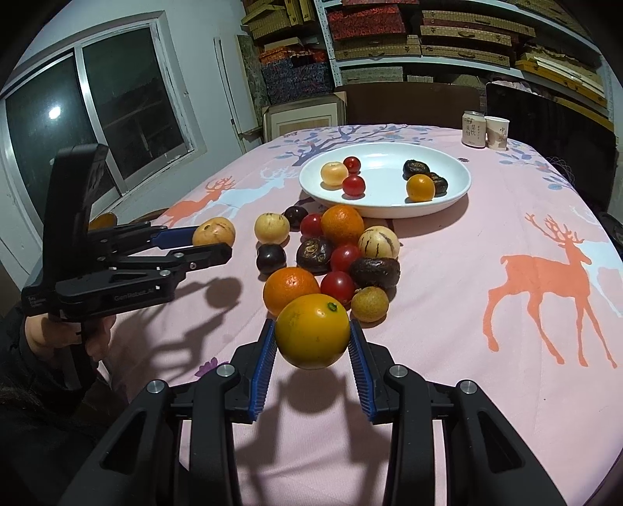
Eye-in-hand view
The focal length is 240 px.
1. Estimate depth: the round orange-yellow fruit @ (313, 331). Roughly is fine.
4 inches
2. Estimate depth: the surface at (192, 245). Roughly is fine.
8 inches
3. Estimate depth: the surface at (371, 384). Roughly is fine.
3 inches
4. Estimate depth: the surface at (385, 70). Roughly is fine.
41 inches
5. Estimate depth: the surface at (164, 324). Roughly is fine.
9 inches
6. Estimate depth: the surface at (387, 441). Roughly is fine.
4 inches
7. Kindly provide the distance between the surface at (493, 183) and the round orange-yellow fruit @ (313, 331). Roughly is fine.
16 inches
